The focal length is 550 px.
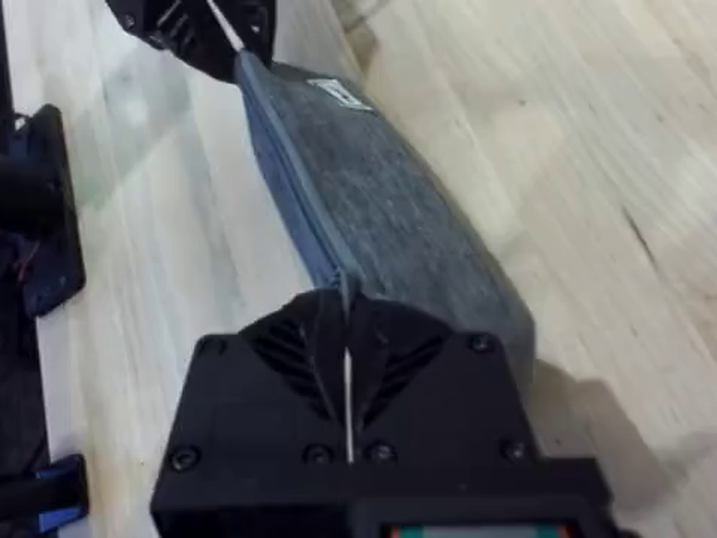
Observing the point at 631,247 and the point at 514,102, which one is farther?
the point at 514,102

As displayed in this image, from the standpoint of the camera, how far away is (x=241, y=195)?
0.388 metres

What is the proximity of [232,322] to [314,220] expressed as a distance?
16.6cm

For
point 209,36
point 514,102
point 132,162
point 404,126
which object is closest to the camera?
point 209,36

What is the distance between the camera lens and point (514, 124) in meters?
0.299

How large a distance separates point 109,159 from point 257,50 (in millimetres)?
250

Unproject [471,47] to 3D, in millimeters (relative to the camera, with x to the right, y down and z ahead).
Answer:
(66, -130, 321)

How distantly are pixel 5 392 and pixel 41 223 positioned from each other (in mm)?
1876

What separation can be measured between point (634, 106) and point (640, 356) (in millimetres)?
122

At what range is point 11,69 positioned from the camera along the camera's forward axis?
0.586m

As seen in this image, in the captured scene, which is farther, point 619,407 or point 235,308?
point 235,308

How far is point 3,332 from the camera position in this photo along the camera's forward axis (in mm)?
2035

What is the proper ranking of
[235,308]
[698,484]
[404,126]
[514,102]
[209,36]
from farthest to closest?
[235,308] → [404,126] → [514,102] → [209,36] → [698,484]

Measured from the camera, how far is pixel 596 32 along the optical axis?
0.287 m

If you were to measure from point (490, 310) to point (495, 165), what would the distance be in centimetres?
9.7

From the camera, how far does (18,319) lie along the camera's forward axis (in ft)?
6.566

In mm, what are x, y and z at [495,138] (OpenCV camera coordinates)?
(75, -72, 303)

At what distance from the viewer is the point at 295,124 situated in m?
0.254

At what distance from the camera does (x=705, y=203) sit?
0.249 meters

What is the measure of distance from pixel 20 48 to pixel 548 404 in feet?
2.099

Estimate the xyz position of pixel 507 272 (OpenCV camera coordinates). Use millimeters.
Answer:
(77, 2, 286)

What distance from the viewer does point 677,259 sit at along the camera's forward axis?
25.1cm

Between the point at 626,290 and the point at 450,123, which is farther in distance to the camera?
the point at 450,123
